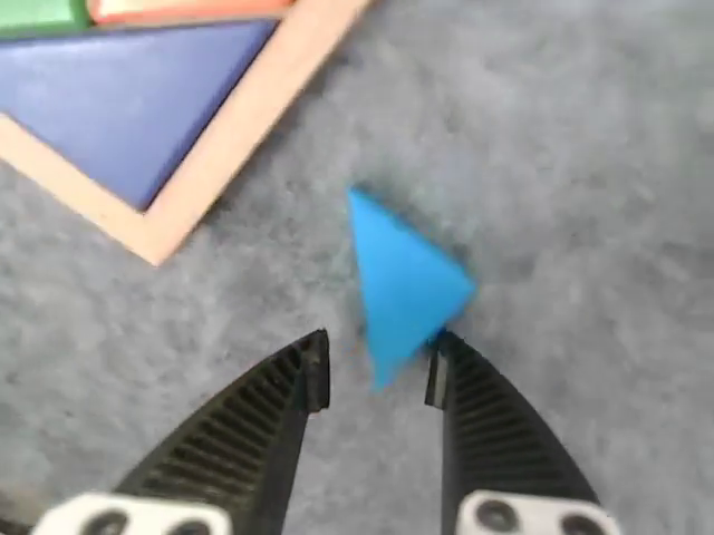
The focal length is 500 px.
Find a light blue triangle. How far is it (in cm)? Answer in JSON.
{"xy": [415, 289], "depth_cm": 10.9}
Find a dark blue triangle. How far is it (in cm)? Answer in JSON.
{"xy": [119, 100], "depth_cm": 9.6}
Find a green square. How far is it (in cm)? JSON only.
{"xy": [50, 21], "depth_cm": 8.8}
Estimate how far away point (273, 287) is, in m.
0.12
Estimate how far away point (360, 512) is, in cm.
15.6
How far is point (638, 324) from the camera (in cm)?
11.9
